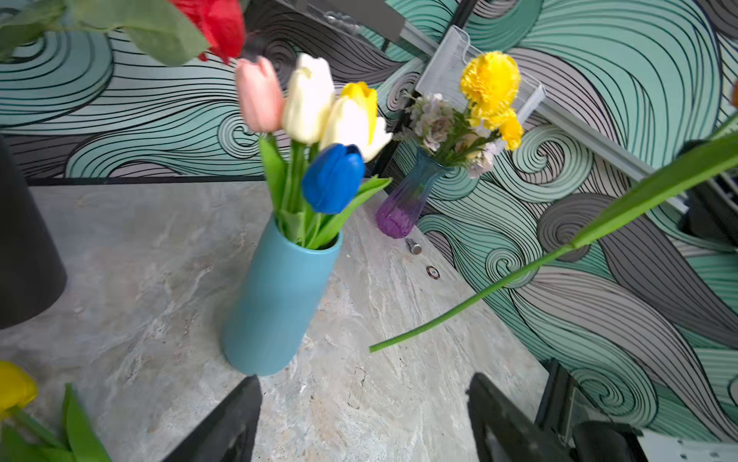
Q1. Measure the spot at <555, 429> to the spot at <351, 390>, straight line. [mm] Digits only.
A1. 441

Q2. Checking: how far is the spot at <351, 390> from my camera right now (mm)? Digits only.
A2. 389

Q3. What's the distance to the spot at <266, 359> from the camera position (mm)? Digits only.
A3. 319

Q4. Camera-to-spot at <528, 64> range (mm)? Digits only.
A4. 613

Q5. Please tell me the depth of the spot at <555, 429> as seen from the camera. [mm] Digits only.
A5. 512

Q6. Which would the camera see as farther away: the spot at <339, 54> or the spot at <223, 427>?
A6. spot at <339, 54>

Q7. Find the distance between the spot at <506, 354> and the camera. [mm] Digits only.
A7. 603

